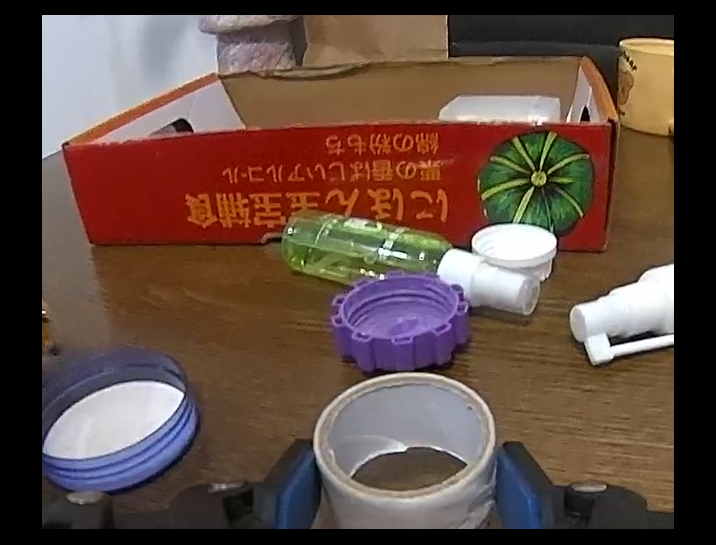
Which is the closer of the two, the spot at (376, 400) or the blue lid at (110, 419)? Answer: Going with the spot at (376, 400).
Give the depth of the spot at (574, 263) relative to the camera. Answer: Around 31.5 cm.
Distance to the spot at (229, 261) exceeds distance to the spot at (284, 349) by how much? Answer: Roughly 8.5 cm farther from the camera.
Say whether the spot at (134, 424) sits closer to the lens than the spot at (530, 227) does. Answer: Yes
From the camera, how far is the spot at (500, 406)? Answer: The camera is 22.5 cm from the spot at (500, 406).
